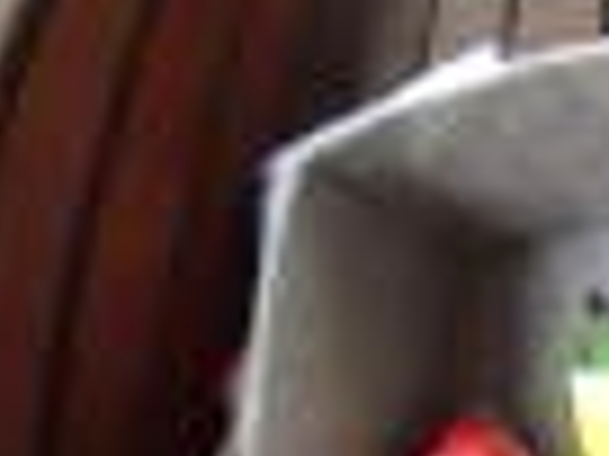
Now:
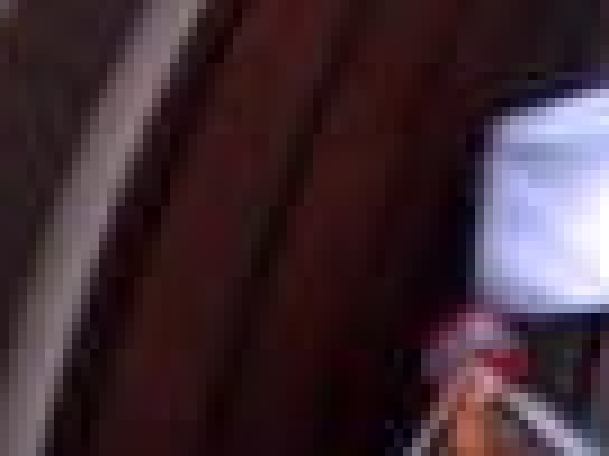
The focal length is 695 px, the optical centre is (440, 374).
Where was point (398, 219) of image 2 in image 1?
[193, 267]
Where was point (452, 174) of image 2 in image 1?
[236, 215]
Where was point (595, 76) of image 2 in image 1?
[362, 95]
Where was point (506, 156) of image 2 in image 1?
[290, 191]
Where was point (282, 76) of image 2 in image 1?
[59, 154]
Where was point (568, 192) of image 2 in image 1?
hidden
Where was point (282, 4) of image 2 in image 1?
[51, 88]
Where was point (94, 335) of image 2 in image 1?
out of view
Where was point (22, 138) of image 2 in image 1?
out of view
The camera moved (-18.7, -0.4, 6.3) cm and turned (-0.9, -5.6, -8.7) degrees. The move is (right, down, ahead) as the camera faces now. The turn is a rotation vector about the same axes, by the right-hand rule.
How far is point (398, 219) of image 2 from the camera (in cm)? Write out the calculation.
In image 1: (193, 267)
Lens distortion: too large to triangulate
Depth by eye ≈ 99.0 cm
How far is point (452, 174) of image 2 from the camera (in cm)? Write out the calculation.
In image 1: (236, 215)
Lens distortion: too large to triangulate
Depth by eye ≈ 105.2 cm
